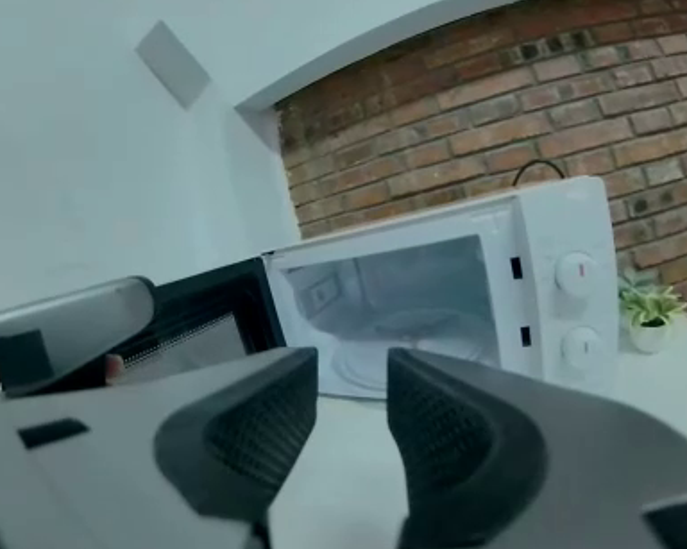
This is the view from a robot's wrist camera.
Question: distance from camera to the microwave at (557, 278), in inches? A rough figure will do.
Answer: The camera is 8 inches from the microwave at (557, 278).

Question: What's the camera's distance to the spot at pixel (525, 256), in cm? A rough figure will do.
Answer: Maybe 23 centimetres.

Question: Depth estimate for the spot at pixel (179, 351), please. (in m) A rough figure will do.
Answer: About 0.28 metres.

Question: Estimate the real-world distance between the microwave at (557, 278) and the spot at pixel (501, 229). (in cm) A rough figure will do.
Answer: Roughly 7 centimetres in a straight line.

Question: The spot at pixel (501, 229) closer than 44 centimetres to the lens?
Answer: yes

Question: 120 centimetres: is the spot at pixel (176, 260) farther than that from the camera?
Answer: no

